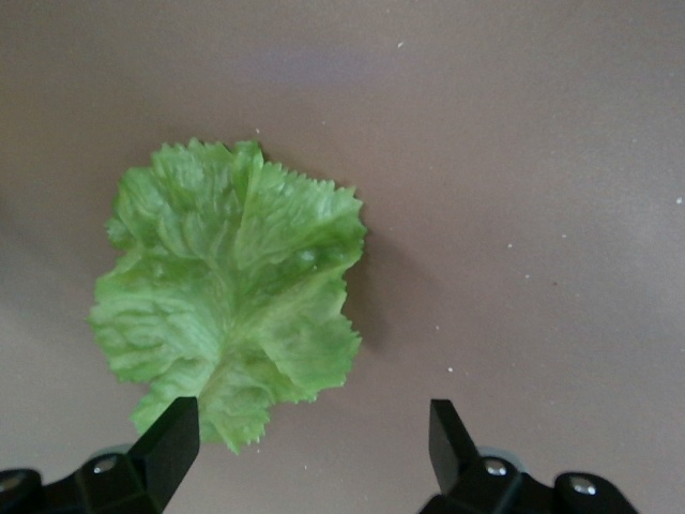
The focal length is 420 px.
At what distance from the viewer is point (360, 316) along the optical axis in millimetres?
183

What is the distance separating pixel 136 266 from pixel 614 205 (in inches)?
7.55

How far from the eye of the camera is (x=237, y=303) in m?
0.179

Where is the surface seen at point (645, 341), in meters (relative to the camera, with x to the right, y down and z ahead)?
(0.121, 0.033, 0.165)

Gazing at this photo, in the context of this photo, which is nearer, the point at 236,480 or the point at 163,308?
the point at 163,308

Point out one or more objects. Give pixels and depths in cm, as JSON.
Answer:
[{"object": "lettuce", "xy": [230, 295], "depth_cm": 17.8}]

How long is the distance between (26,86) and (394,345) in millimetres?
187

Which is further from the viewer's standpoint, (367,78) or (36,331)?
(36,331)

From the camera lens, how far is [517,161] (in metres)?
0.148

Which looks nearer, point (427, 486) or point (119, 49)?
point (119, 49)

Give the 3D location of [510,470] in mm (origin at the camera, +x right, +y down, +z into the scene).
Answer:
(41, 53, 103)

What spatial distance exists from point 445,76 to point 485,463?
12.1 centimetres

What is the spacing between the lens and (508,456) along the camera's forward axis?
7.73 inches

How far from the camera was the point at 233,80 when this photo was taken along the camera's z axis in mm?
153

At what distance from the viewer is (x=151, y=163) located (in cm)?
16.7

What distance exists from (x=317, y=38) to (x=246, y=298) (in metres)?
0.105

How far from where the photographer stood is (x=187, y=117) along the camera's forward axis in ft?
0.529

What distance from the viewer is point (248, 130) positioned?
0.524 feet
